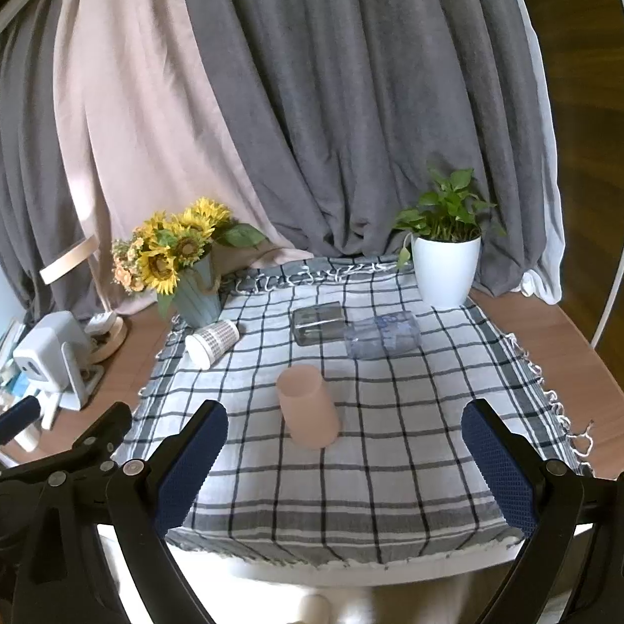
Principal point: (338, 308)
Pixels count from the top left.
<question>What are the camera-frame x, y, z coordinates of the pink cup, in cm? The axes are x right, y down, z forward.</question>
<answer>(-4.0, 10.5, 35.2)</answer>
